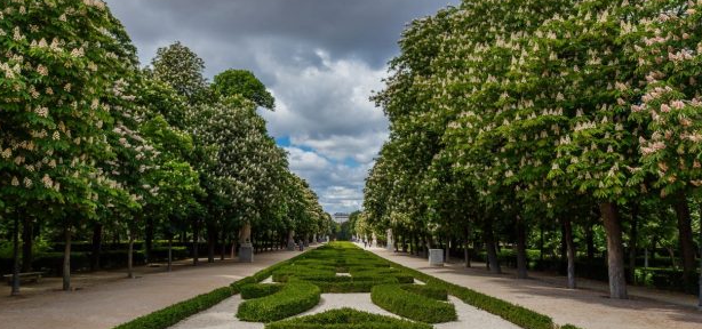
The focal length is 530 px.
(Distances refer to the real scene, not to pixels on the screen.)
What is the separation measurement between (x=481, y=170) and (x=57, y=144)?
49.1 feet

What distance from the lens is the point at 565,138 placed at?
1550 cm

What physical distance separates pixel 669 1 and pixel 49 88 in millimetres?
15114

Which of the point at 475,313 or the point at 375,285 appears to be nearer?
the point at 475,313

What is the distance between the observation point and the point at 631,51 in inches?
611

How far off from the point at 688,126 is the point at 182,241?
2257 inches

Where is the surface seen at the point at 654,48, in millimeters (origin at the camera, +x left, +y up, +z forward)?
(-7981, 3049, 13992)

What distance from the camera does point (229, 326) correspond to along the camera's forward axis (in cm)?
1211

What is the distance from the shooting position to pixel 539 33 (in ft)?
55.8

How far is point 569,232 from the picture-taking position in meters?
22.6

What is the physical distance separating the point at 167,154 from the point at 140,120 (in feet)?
9.67

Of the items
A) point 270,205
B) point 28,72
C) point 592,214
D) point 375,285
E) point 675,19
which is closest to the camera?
point 28,72

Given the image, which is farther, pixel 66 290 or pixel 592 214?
pixel 592 214

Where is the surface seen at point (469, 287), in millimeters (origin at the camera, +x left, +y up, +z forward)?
(-4716, -4901, 21078)

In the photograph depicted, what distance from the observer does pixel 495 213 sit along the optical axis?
2675cm

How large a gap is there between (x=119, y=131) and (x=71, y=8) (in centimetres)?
1010

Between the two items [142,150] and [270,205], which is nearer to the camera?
[142,150]

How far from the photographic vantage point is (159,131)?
26376 millimetres

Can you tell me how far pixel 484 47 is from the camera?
2115cm

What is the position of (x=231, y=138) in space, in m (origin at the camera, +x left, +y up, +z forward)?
(8.76, 1.88, 38.88)

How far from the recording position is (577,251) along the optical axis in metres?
53.2

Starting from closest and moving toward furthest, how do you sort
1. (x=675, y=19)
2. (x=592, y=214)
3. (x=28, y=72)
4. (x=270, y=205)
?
(x=28, y=72) < (x=675, y=19) < (x=592, y=214) < (x=270, y=205)

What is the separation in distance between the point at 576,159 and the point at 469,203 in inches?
483
